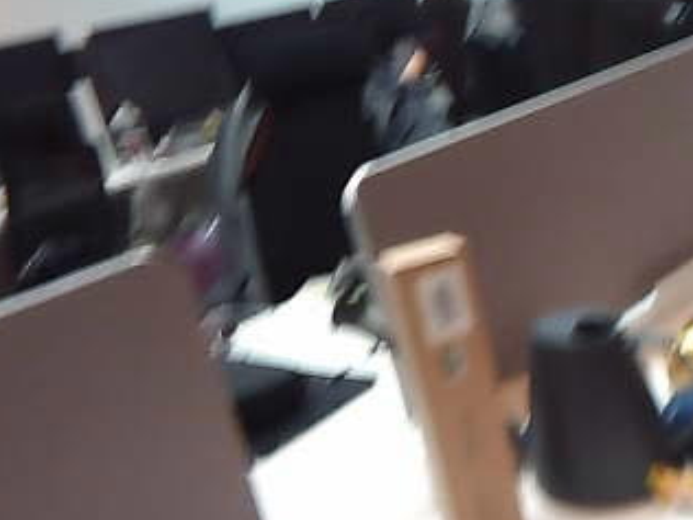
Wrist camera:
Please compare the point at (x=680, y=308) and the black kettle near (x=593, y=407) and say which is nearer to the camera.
the black kettle near (x=593, y=407)
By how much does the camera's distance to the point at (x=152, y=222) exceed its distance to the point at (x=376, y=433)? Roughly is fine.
251 cm
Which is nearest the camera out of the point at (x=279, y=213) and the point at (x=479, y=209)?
the point at (x=479, y=209)
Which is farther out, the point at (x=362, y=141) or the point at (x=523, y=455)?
the point at (x=362, y=141)
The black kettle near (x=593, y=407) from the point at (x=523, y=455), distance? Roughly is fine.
15 cm
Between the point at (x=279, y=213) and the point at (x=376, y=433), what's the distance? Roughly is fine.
121 cm
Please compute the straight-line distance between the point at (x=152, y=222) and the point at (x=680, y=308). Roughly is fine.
271 cm
